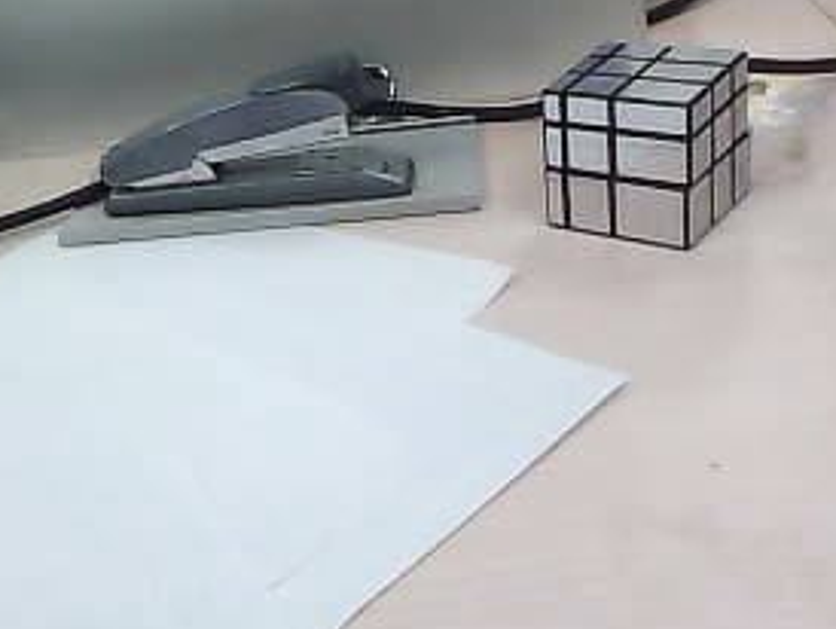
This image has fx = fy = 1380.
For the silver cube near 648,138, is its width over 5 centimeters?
Yes.
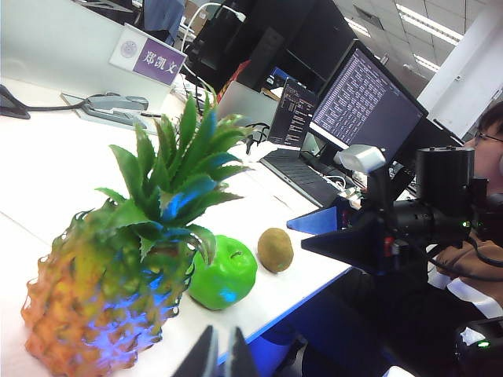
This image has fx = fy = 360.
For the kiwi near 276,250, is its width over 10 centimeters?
No.
